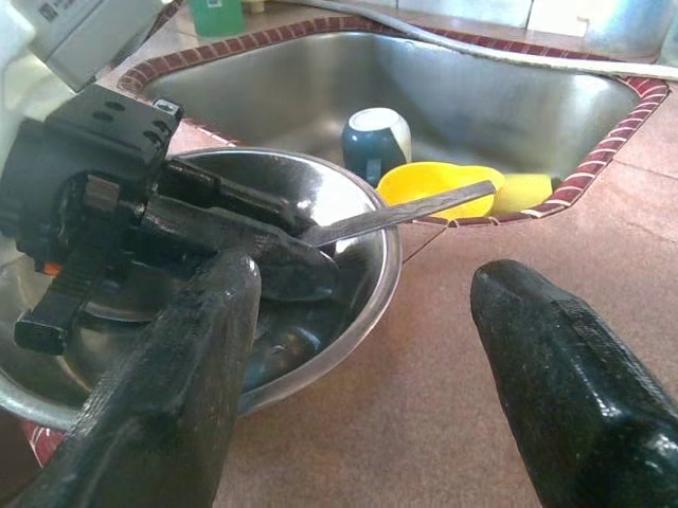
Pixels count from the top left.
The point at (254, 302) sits 9.5 centimetres from the camera.
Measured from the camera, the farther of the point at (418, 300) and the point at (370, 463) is the point at (418, 300).
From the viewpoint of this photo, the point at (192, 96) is 46.1 centimetres away.
